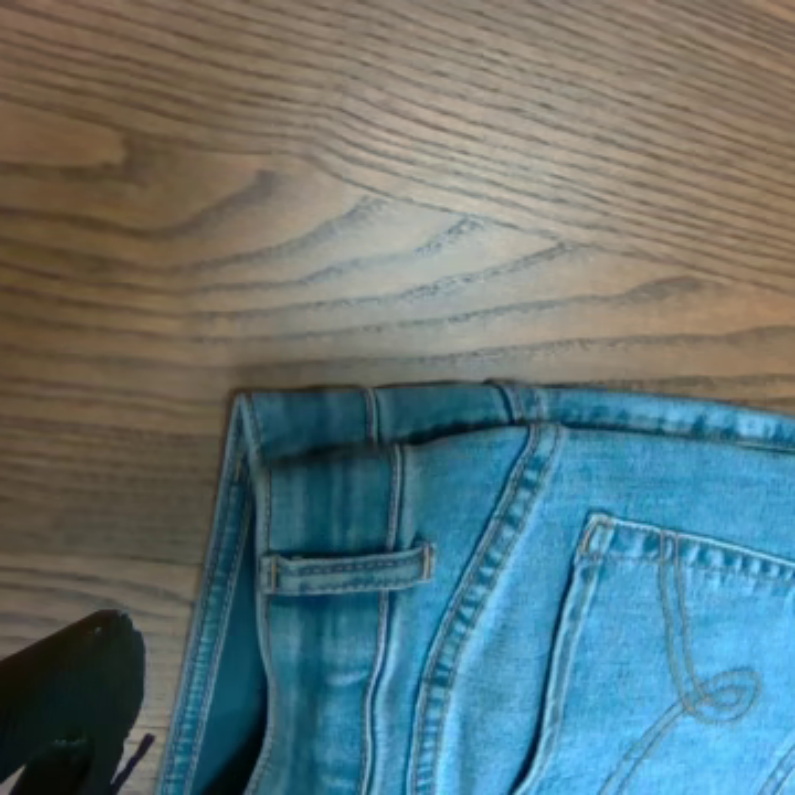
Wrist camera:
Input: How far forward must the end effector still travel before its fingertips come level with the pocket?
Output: 12.4 centimeters
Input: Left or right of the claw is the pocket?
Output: right
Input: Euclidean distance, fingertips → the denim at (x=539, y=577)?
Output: 13.5 centimeters
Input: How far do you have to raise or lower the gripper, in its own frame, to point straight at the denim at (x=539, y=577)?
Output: 7.8 centimeters down
